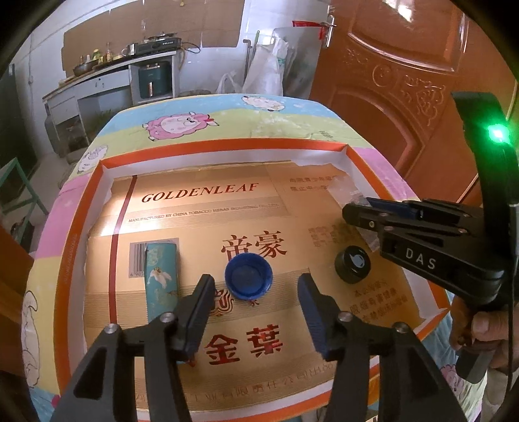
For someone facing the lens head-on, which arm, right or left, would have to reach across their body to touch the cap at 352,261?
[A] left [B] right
B
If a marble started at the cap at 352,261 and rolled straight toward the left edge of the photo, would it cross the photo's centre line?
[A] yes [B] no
A
